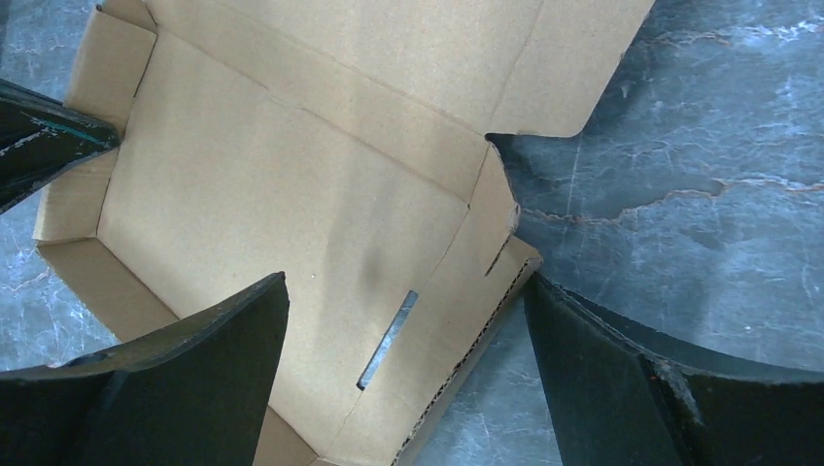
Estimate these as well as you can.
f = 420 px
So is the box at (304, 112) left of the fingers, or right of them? Left.
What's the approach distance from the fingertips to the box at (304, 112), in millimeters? 81mm.
